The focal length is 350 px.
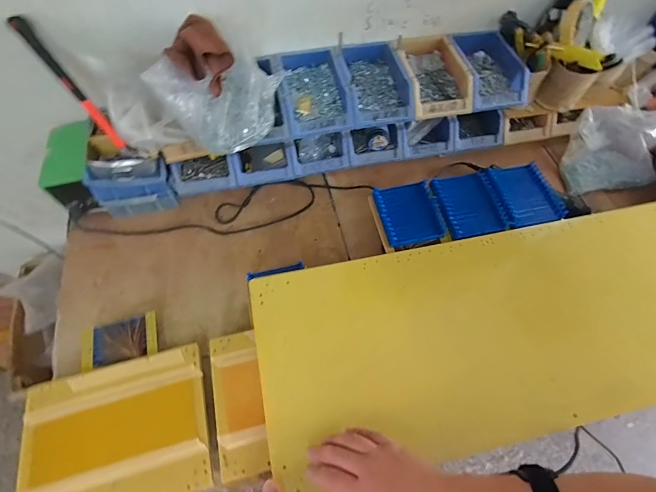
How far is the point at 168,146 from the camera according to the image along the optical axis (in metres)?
0.64

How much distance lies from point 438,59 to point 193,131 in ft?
1.76

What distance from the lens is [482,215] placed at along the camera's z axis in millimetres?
637

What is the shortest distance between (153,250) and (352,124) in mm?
460

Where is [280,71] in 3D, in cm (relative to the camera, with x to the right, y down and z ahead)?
(-9.3, -34.1, 68.5)

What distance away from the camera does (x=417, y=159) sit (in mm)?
787

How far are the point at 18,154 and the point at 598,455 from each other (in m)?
2.00

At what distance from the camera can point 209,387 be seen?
1.812 feet

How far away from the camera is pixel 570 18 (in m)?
0.72

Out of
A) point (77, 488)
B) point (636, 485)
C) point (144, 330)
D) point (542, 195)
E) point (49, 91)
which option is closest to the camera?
point (636, 485)

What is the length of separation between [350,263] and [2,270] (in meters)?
1.27

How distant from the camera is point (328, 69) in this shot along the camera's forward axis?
73.3 cm

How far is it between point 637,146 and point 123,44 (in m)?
1.07

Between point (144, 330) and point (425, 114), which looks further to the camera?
point (425, 114)

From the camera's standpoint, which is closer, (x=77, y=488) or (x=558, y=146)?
(x=77, y=488)

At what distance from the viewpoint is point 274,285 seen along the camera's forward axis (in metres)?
0.57

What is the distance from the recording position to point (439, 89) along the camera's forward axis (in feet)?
2.40

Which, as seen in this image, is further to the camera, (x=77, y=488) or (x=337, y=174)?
(x=337, y=174)

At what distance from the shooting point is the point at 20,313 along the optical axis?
3.212 feet

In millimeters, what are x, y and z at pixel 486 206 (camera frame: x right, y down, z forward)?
(290, -73, 648)

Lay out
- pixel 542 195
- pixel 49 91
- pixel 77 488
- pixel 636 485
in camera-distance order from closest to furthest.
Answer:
pixel 636 485 → pixel 77 488 → pixel 542 195 → pixel 49 91

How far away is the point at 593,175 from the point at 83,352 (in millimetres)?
1088

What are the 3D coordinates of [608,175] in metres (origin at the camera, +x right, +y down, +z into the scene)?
(0.642, -0.161, 0.806)
